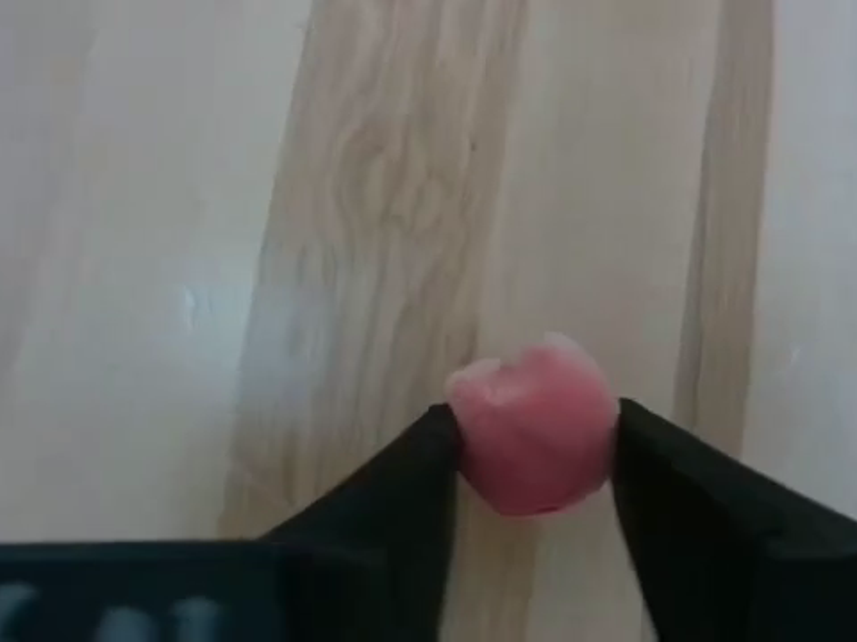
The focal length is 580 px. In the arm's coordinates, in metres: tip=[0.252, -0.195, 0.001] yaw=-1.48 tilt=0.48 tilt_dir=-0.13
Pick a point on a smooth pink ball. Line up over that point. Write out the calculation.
Smooth pink ball: pixel (532, 402)
Going straight down, the gripper lands at: (530, 427)
Gap right in the image ~ -0.003 m
Gap up in the image ~ 0.004 m
Image right, in the arm's axes = (cos(yaw), sin(yaw)) = (cos(-1.48), sin(-1.48)) = (0.091, -0.996)
Image up, in the arm's axes = (-sin(yaw), cos(yaw)) = (0.996, 0.091)
Move = gap right * image right + gap up * image up = -0.003 * (0.091, -0.996) + 0.004 * (0.996, 0.091) = (0.004, 0.003) m
New position = tip + move = (0.252, -0.195) + (0.004, 0.003) = (0.256, -0.192) m
Length of the move = sqrt(0.004**2 + 0.003**2) = 0.005 m
Lined up before moving (within 0.02 m)? 0.005 < 0.02, so yes
